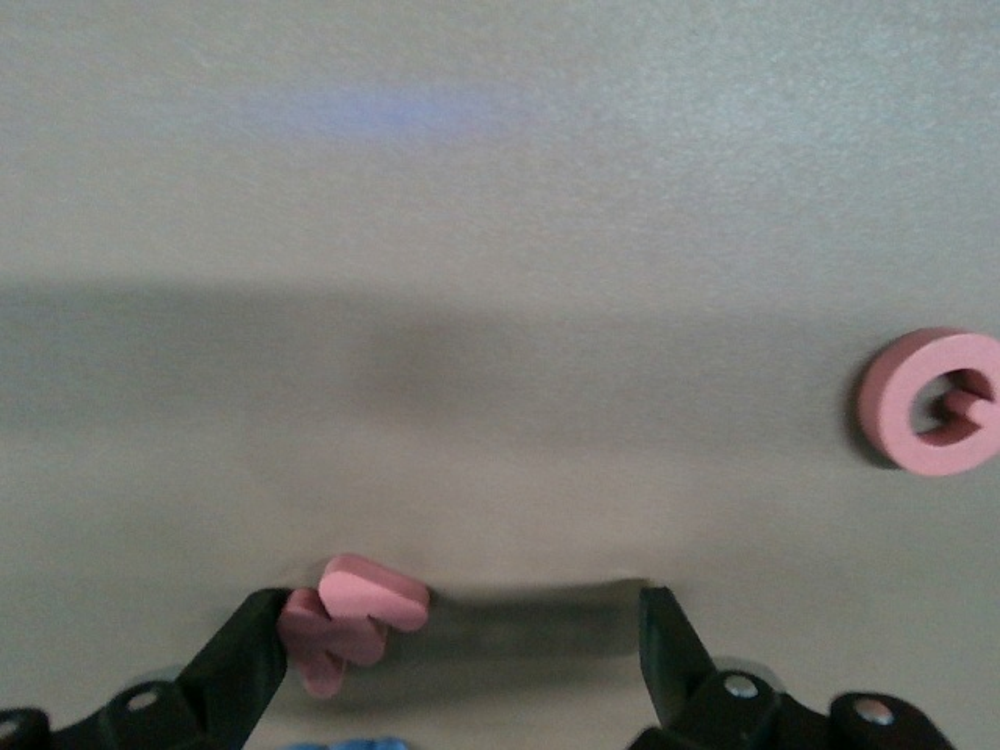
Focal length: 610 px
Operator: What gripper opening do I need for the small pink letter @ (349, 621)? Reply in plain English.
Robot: The span of the small pink letter @ (349, 621) from edge to edge is 1.3 inches.
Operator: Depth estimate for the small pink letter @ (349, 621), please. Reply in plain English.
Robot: The range from the camera to the small pink letter @ (349, 621) is 5.4 inches.
